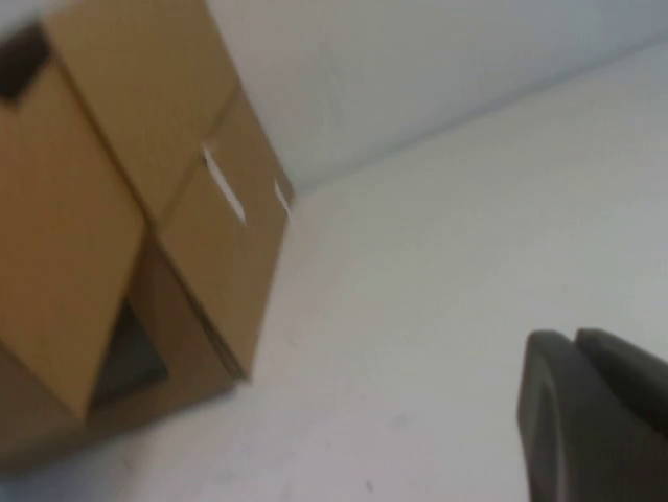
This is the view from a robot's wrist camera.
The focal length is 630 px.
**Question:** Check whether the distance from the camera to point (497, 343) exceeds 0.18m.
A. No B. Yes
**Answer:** B.

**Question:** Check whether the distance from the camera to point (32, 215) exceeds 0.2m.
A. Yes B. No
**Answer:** A.

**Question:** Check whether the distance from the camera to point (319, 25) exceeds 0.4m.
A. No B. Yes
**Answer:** B.

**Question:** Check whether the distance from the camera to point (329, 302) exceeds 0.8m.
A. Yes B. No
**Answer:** B.

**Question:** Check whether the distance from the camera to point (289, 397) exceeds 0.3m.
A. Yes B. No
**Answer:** A.

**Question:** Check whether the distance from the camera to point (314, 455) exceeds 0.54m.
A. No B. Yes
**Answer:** A.

